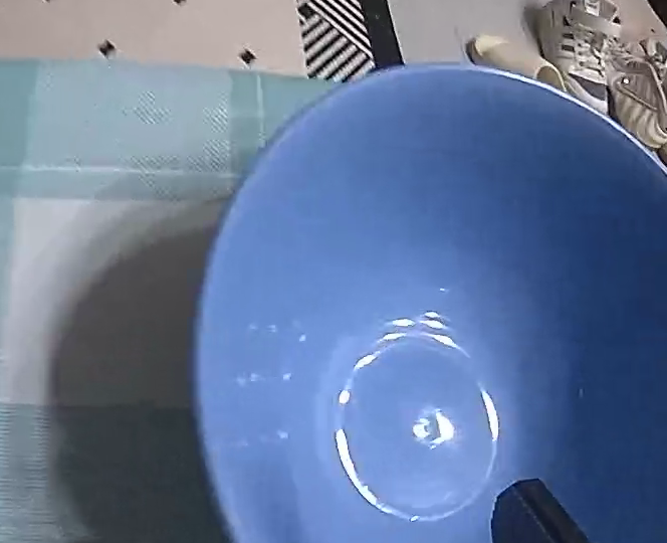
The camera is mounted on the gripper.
From the camera's point of view, which is nearer: the spot at pixel (393, 363) or the spot at pixel (262, 62)?
the spot at pixel (393, 363)
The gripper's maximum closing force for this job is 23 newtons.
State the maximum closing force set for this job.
The maximum closing force is 23 newtons.
Which of the two, the spot at pixel (458, 520) or the spot at pixel (262, 52), is further from the camera?
the spot at pixel (262, 52)
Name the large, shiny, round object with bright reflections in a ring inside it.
It is a bowl.
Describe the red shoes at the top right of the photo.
The shoes at the top right are not red; they are pale, whitish or beige.
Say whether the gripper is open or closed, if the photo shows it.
I can't tell, because only one dark tip that may be part of the gripper is visible at the bottom edge.
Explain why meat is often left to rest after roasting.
Resting lets the juices settle back through the meat, so less runs out when it is cut.
